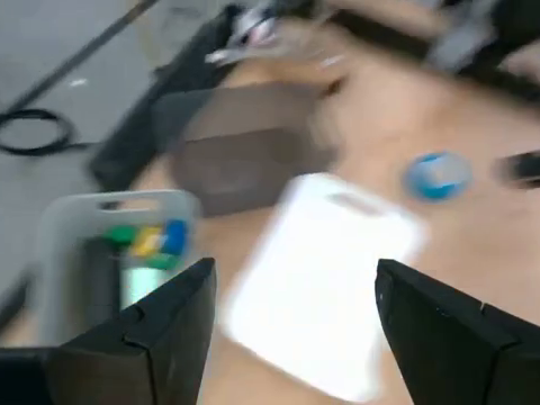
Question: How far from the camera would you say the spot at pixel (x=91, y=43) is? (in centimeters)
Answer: 176.8 centimeters.

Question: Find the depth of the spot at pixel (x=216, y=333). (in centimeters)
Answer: 37.7 centimeters.

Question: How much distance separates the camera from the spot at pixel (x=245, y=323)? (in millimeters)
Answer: 331 millimeters.

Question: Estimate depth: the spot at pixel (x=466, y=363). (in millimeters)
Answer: 67 millimeters.

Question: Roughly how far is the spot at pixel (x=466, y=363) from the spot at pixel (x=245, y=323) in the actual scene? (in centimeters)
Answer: 28.2 centimeters.

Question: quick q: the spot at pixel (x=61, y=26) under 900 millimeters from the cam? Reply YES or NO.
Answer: NO.

